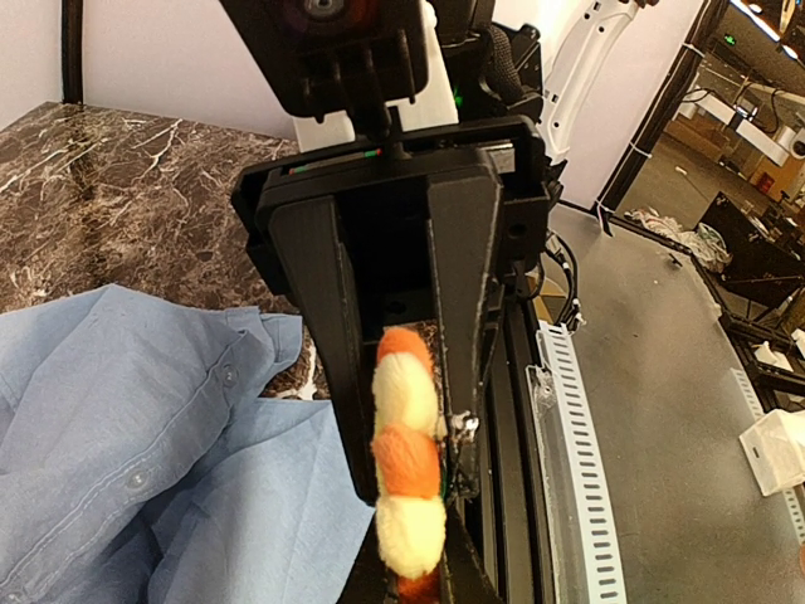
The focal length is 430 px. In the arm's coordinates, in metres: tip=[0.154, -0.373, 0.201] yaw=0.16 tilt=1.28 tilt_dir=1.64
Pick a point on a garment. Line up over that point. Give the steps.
Garment: at (157, 485)
Spot straight below the gripper: (405, 528)
Offset right in the picture ≈ -0.091 m
Offset up in the picture ≈ 0.035 m
Picture right, in the arm's axes = (cos(yaw), sin(yaw)) = (cos(0.16), sin(0.16)) = (0.987, 0.159)
Picture up, in the arm's axes = (-sin(yaw), cos(yaw)) = (-0.159, 0.987)
Move = offset right * picture right + offset up * picture up = -0.091 * (0.987, 0.159) + 0.035 * (-0.159, 0.987) = (-0.095, 0.020) m
Goal = tip + move = (0.154, -0.373) + (-0.095, 0.020) = (0.059, -0.353) m
Length of the move = sqrt((-0.095)^2 + 0.020^2) = 0.097 m
Lined up before the move (within 0.02 m)? 0.097 >= 0.02, so no
